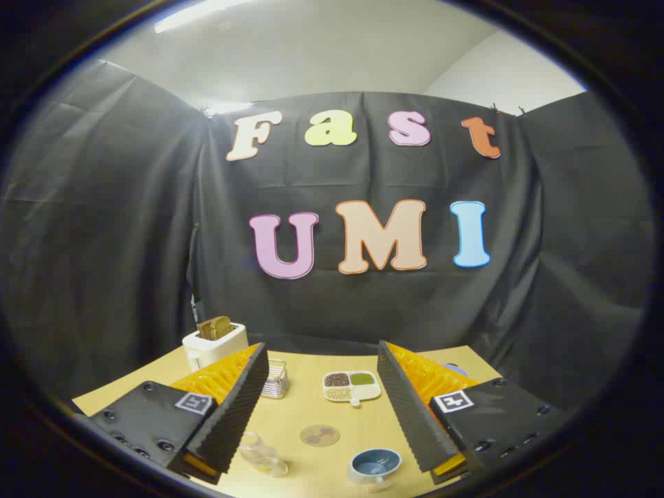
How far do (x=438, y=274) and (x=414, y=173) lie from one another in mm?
501

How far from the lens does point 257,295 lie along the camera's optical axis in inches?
36.25

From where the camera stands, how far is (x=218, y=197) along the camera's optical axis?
95.4cm

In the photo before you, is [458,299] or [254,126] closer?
[458,299]

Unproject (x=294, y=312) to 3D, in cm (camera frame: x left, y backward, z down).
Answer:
(15.4, -90.2, 30.1)

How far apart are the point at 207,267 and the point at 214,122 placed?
96.4cm

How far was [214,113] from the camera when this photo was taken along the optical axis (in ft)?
3.272

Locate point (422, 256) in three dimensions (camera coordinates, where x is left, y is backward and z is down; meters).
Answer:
(-0.362, -0.860, 0.034)

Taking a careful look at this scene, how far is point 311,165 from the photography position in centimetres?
92.9

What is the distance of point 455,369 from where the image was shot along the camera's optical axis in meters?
0.526

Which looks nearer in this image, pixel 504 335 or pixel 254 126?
pixel 504 335

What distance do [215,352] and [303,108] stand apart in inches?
49.52

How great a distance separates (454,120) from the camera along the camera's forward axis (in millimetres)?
879

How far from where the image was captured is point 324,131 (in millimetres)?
937

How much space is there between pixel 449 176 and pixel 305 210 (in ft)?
2.186

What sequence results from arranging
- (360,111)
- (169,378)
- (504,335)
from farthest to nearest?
(360,111) → (504,335) → (169,378)

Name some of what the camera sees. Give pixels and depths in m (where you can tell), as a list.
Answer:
- coaster (319, 436)
- divided dish (352, 386): 0.511 m
- toaster (215, 347): 0.477 m
- cup (375, 463)
- small rack (275, 379): 0.460 m
- table (303, 414): 0.394 m

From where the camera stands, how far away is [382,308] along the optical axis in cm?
86.2
